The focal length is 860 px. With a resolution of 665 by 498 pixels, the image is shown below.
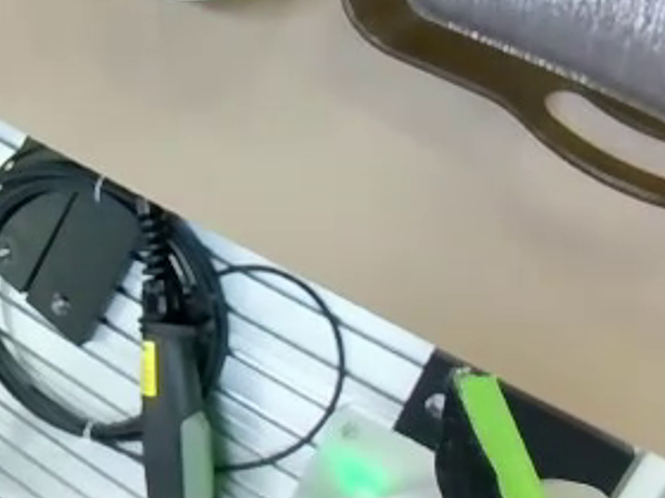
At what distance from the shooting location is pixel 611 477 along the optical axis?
0.514m

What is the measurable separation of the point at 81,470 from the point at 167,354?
0.170 metres

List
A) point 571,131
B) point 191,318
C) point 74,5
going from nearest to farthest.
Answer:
point 571,131, point 74,5, point 191,318

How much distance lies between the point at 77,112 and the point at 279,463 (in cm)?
30.0

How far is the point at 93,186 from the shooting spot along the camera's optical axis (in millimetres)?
589

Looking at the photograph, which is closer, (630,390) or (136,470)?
(630,390)

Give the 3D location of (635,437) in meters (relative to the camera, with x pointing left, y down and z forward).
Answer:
(-0.144, 0.090, 0.385)

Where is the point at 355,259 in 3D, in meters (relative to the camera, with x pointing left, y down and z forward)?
(-0.011, 0.005, 0.411)

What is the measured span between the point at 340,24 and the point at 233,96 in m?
0.064

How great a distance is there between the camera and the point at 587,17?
0.355 m

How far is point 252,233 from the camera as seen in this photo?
16.67 inches

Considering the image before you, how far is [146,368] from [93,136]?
0.196 metres

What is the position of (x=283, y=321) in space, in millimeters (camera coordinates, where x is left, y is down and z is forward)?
(32, 50, 589)

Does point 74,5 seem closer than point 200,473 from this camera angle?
Yes

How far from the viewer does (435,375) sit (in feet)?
1.825

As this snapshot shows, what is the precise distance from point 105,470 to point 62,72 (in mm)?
348

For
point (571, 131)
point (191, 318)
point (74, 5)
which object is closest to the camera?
point (571, 131)

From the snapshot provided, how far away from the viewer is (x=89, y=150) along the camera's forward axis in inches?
17.39

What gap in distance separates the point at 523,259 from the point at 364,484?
253 mm

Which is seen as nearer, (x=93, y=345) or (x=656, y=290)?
(x=656, y=290)

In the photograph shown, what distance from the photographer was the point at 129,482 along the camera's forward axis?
2.121 ft

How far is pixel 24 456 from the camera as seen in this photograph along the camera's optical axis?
676 millimetres

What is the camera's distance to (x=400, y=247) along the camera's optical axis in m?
0.403
